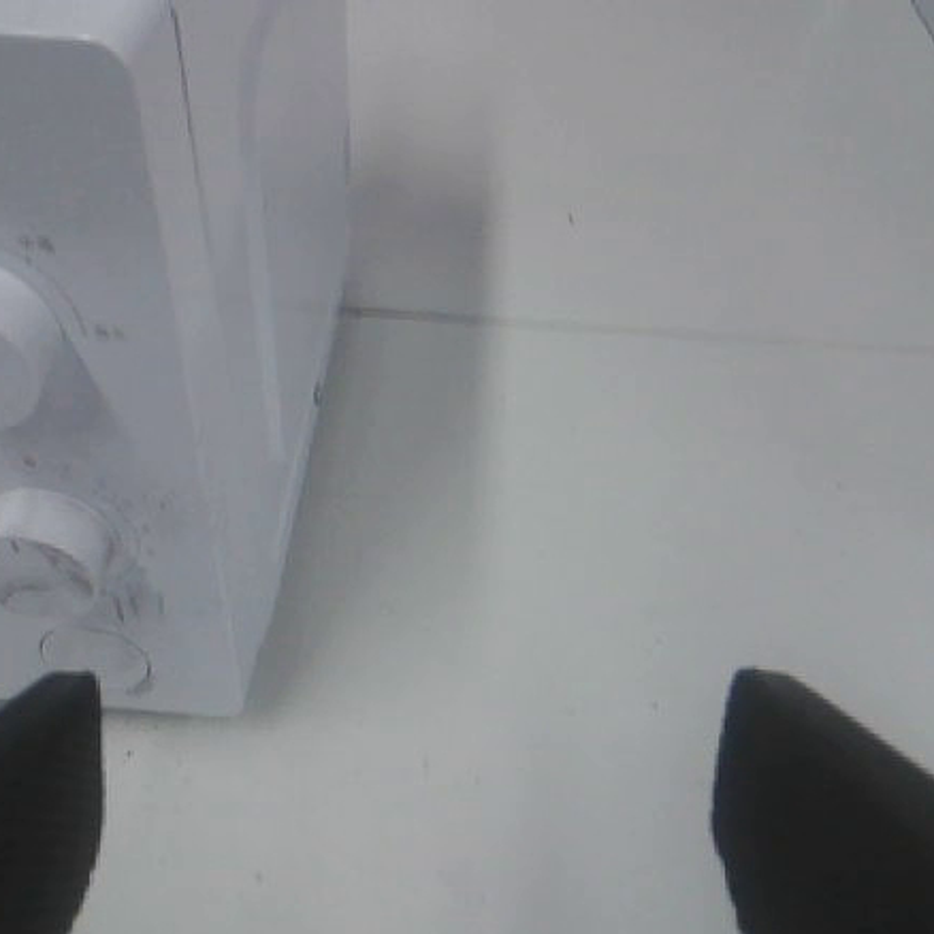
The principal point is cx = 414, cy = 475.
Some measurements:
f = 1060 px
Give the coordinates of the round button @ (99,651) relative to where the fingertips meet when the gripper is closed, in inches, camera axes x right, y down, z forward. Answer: (-4.0, 1.1, 8.9)
